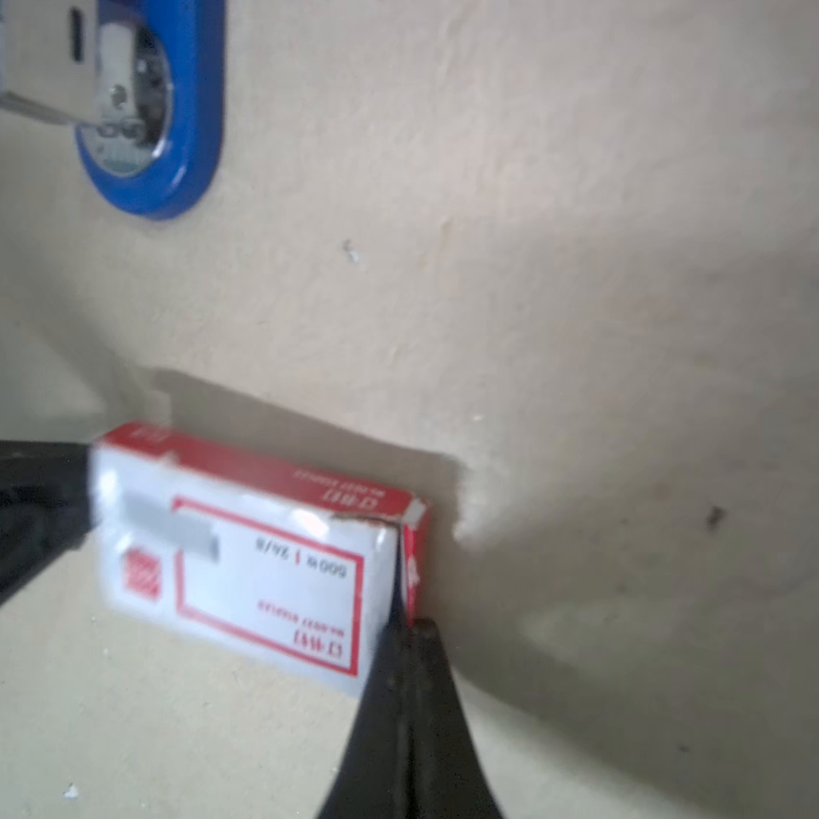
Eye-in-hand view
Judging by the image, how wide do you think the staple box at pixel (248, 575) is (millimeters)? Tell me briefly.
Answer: Approximately 39 mm.
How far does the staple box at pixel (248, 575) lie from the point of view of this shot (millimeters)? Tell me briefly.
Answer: I'd say 99 mm.
